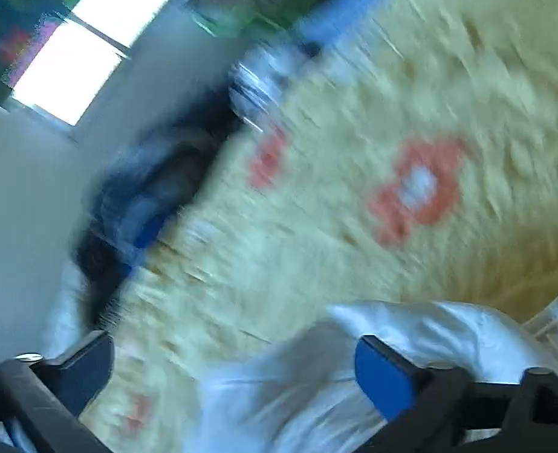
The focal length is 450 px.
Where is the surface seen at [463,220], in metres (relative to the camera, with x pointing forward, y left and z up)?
(0.274, -0.119, 0.004)

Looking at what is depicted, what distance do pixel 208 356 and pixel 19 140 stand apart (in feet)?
6.832

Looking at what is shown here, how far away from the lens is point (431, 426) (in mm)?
69

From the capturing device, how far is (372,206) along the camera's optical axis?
371 millimetres

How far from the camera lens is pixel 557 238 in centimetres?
20.3

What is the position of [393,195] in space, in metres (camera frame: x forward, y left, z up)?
(0.352, -0.092, 0.024)

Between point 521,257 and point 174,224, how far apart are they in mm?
689

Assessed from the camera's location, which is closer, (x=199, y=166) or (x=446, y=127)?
(x=446, y=127)

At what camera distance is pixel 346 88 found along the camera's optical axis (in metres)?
0.540

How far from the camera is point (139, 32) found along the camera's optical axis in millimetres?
2307

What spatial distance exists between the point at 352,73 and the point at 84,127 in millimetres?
2005

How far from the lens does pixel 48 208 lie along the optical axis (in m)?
2.086

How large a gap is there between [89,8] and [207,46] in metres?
0.732

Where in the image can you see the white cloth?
[309,392]

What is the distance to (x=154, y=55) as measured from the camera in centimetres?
232.7

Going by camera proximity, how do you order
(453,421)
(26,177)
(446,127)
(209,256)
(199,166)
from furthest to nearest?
(26,177)
(199,166)
(209,256)
(446,127)
(453,421)

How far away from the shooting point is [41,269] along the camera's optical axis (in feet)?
6.768

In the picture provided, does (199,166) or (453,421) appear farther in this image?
(199,166)
